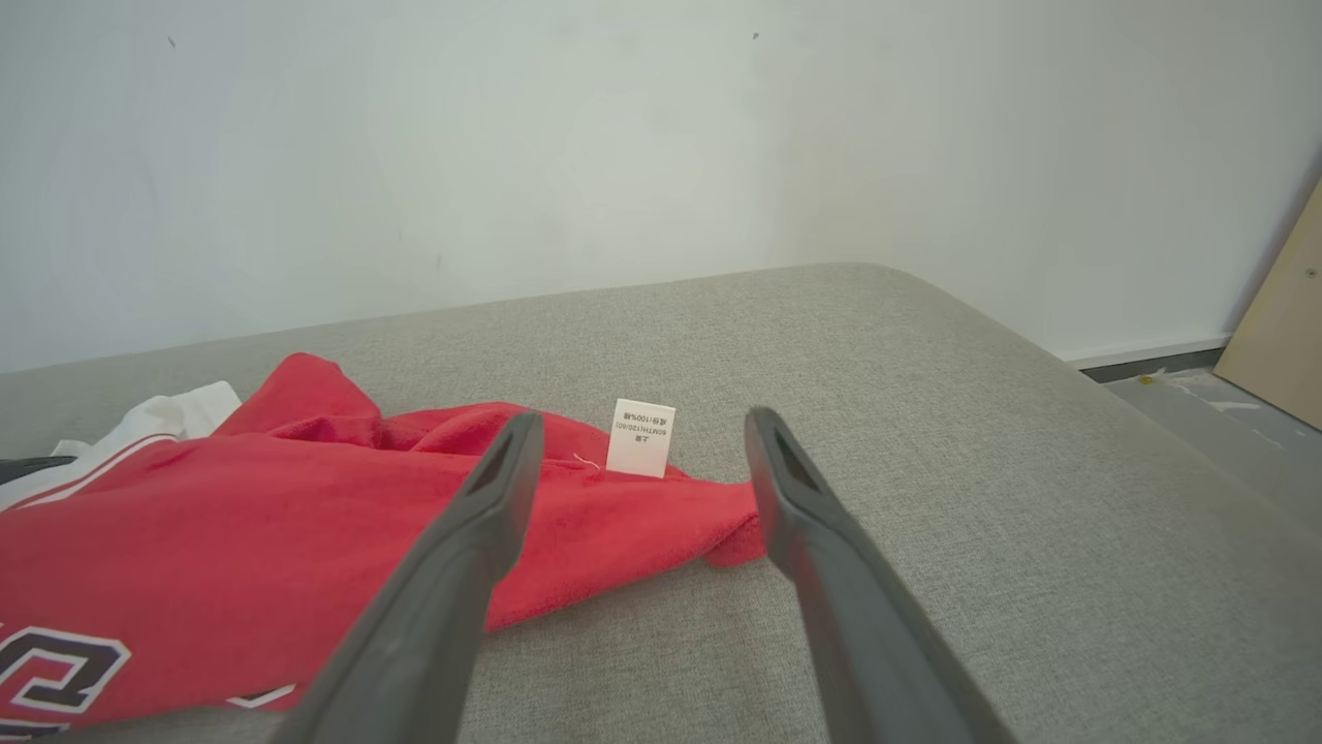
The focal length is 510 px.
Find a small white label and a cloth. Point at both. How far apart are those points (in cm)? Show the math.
Small white label: at (644, 420), depth ~ 21.4 cm
Cloth: at (194, 575), depth ~ 16.2 cm
Offset in the image plane ~ 15.7 cm
Depth offset = 21.4 - 16.2 = 5.2 cm
Straight-line distance = sqrt(offset in the image plane**2 + depth offset**2) = sqrt(15.7**2 + 5.2**2) = 16.5 cm
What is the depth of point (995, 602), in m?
0.191
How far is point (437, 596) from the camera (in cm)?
6.8
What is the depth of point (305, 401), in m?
0.234
